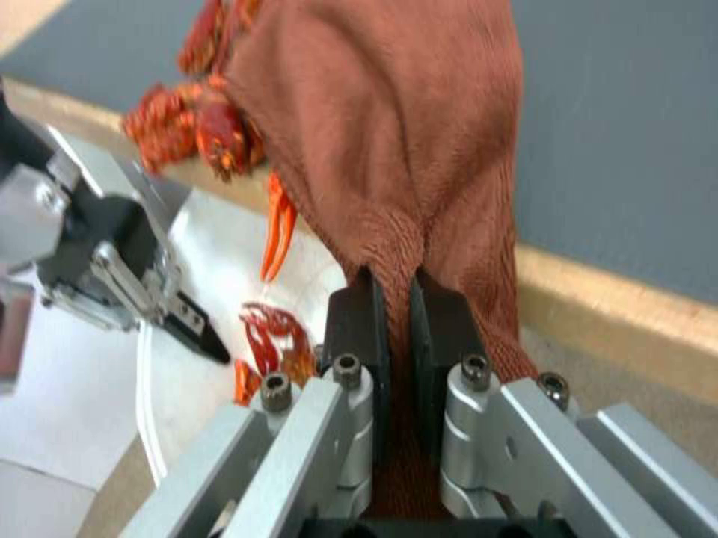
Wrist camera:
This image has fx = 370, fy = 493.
What's the distance from my viewpoint to the surface at (412, 453)? In cm, please. A rough figure will do.
11 cm
How far away from the viewer does the surface at (657, 248) sit? In cm, please. A rough figure will do.
11 cm
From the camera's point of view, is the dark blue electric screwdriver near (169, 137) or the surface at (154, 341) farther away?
can't see any dark blue electric screwdriver
Is there a rust-brown towel in this image? True or false?
true
